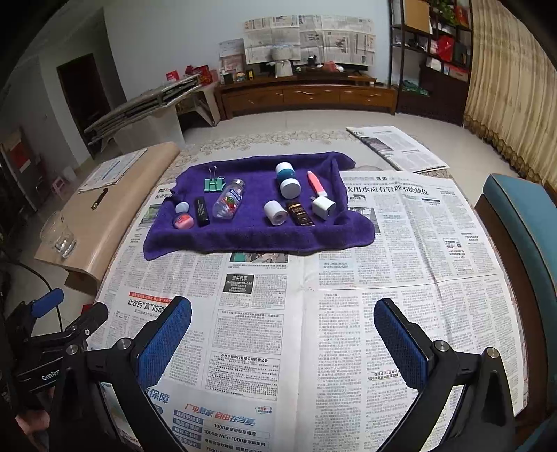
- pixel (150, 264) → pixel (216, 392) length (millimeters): 246
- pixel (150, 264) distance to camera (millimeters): 328
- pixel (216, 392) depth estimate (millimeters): 198
